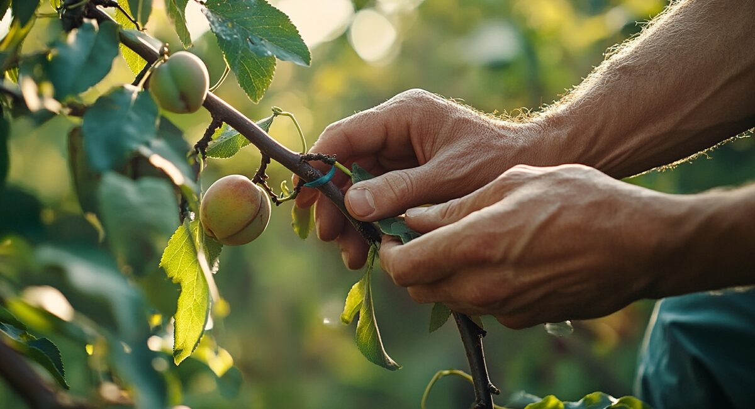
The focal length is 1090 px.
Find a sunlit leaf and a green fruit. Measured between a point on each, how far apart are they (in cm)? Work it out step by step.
Sunlit leaf: at (190, 284), depth ≈ 53.0 cm
Green fruit: at (234, 211), depth ≈ 60.5 cm
Difference in the image plane ≈ 3.8 cm
Depth difference = 60.5 − 53.0 = 7.5 cm
Total distance = √(difference in the image plane² + depth difference²) = √(3.8² + 7.5²) = 8.4 cm
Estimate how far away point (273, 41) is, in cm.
55.4
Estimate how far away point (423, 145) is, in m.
0.723
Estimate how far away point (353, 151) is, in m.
0.725
